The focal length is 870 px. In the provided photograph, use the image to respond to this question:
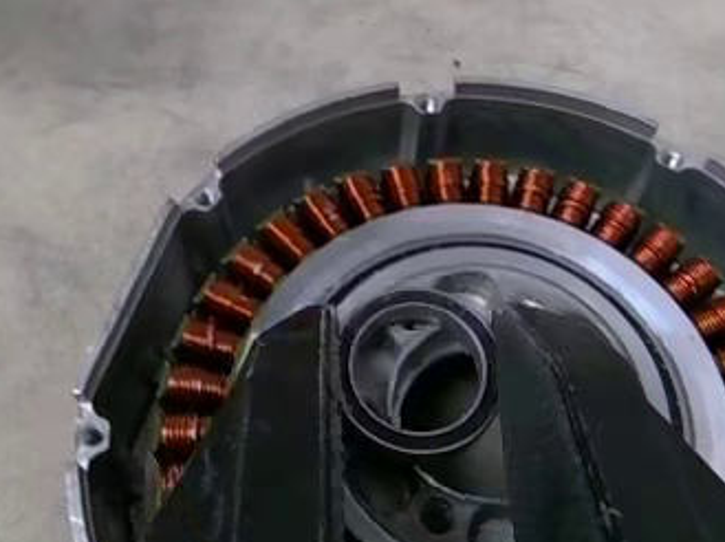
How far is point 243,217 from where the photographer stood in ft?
0.375

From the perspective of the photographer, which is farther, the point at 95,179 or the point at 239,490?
the point at 95,179

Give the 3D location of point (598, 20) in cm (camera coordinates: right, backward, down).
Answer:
(4.1, -15.4, -4.4)

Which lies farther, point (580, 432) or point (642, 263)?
point (642, 263)

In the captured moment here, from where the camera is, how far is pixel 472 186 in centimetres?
11.8

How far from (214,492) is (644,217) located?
0.241 ft

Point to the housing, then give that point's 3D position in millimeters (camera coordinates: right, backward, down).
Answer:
[283, 265], at (-10, -111, -1)

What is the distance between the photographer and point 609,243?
11.3 cm

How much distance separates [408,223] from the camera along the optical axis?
0.370 ft

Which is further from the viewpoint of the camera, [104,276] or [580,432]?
[104,276]

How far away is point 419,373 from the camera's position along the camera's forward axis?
0.357 feet

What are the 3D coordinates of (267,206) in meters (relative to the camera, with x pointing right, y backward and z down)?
(-0.013, -0.116, -0.009)

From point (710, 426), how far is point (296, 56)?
0.089 m

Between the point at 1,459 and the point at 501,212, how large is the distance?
72mm

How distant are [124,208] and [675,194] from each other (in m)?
0.079

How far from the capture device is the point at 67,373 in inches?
4.63

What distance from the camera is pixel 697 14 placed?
155 mm

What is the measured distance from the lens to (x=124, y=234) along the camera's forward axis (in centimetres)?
12.9
